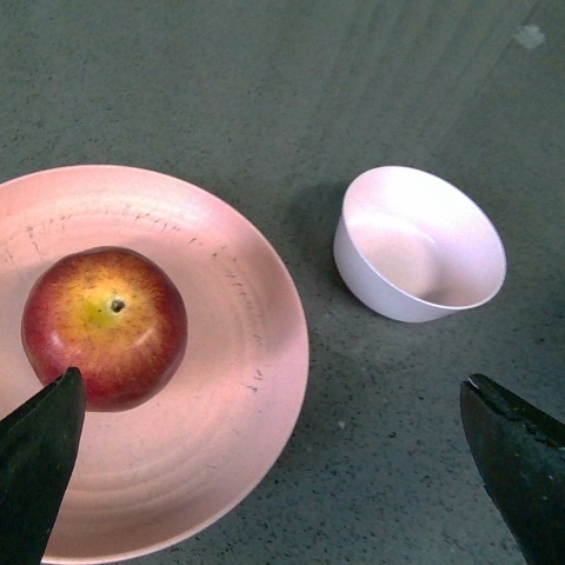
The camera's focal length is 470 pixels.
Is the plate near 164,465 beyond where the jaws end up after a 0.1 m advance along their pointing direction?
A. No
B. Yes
A. No
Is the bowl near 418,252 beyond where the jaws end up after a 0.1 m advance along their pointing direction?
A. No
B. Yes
B. Yes
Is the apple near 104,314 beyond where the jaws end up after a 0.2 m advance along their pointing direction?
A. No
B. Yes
A. No
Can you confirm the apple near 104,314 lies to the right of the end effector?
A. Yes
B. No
B. No
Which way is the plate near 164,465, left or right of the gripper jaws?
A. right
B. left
B. left
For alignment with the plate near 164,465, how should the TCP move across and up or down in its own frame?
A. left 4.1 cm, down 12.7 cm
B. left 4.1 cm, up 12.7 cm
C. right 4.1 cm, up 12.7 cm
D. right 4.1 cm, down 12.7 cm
A. left 4.1 cm, down 12.7 cm
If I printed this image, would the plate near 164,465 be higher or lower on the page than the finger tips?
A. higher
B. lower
B. lower
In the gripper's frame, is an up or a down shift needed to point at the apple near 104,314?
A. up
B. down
B. down
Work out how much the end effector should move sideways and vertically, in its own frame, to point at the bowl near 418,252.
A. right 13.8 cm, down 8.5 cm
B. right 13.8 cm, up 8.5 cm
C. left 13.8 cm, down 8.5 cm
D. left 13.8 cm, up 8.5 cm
A. right 13.8 cm, down 8.5 cm
